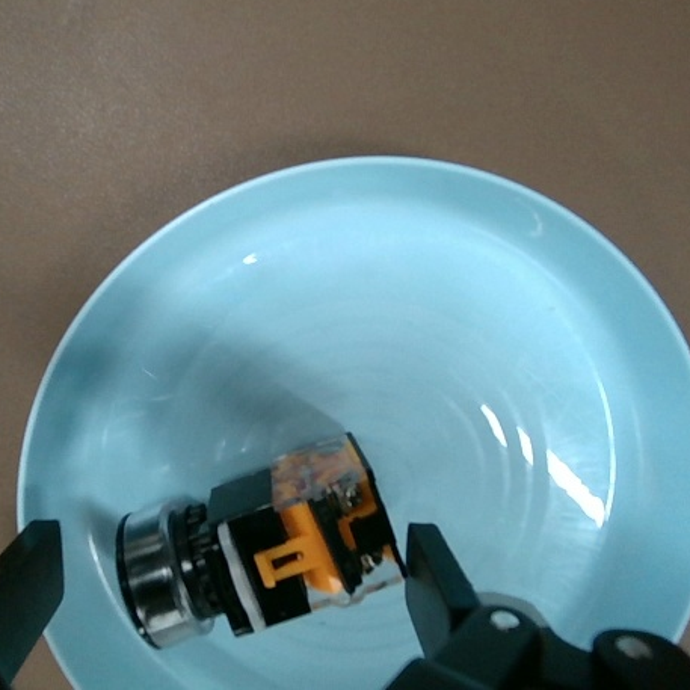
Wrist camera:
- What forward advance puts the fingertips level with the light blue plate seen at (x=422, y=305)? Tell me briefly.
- 0.7 centimeters from the fingertips.
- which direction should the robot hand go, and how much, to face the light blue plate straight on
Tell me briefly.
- About 5.3 centimeters right and 7.0 centimeters up.
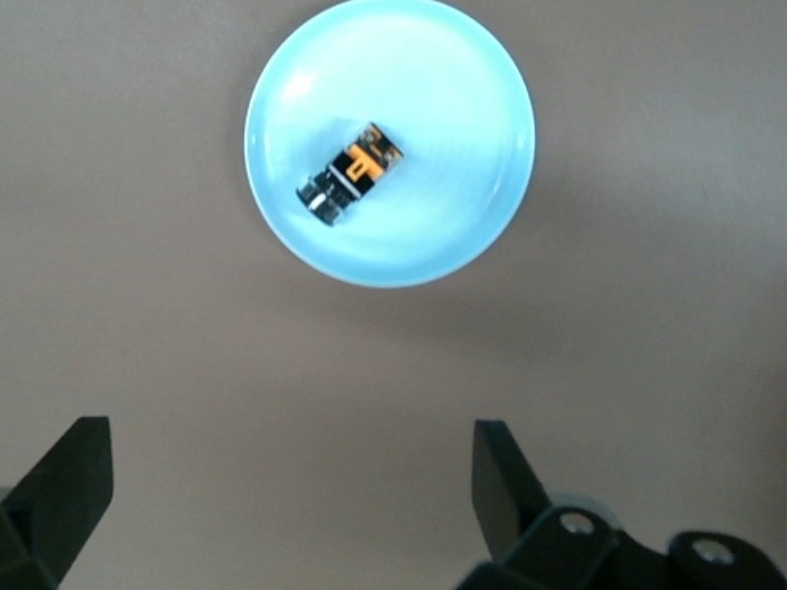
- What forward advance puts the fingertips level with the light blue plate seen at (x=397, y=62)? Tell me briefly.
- 24.7 centimeters from the fingertips.
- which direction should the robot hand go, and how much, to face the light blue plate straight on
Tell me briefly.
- About 5.3 centimeters right and 14.4 centimeters up.
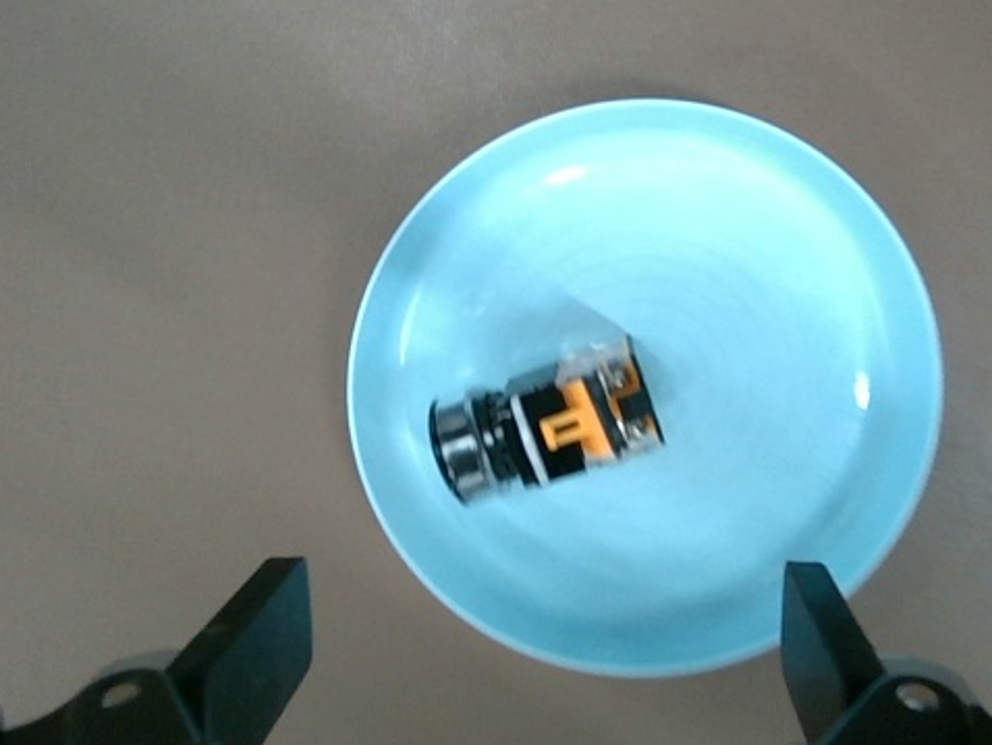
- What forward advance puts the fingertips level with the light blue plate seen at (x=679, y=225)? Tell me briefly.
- 10.3 centimeters from the fingertips.
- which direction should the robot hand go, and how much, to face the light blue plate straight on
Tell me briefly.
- About 3.7 centimeters right and 7.8 centimeters up.
